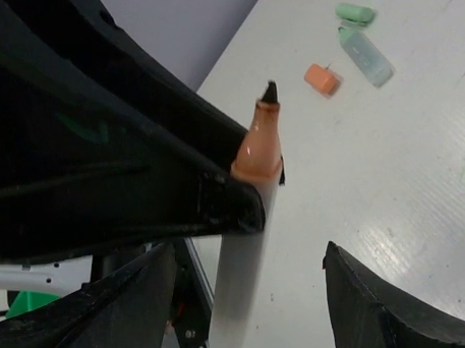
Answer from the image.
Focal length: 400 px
**Question:** How far must I push the gripper forward so the fingertips line up with the green cap at (354, 13)? I need it in cm. Answer in JSON.
**Answer:** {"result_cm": 37.0}

**Question:** Relative to my fingertips, how far to the side is the green cap at (354, 13)? I need it in cm. Answer in JSON. Positive means right.
**Answer:** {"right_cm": 10.6}

